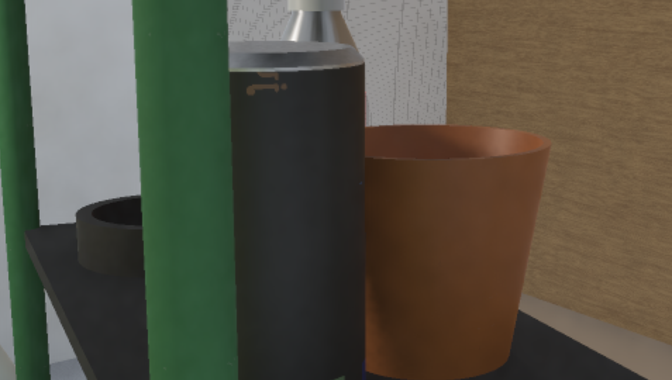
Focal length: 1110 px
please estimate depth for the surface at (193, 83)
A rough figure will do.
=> ~23cm
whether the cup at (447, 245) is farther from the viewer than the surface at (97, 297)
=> No
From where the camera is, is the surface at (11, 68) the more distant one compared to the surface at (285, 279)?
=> Yes
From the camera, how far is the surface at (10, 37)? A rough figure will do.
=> ~62cm
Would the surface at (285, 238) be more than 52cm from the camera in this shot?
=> No
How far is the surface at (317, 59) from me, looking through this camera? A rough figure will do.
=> ~33cm
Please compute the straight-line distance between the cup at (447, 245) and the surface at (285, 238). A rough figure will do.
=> ~8cm
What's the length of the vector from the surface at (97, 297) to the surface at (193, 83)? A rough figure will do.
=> ~30cm
